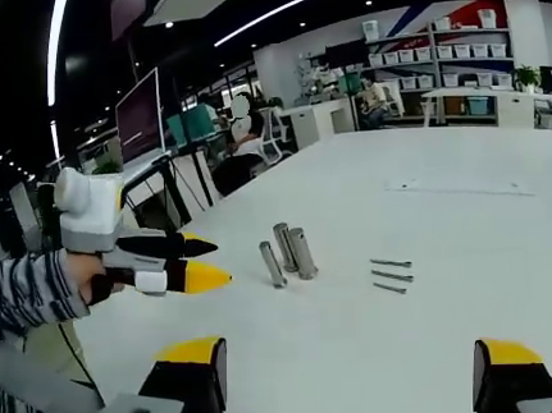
The photo places the seated person at (245, 128) at a depth of 2.62 m.
The estimated depth of point (235, 247) from the camera is 0.47 m.
From where the picture was taken, the cotter pins at (389, 275) are about 0.28 m away.
Point (213, 155) is at a depth of 2.56 m.
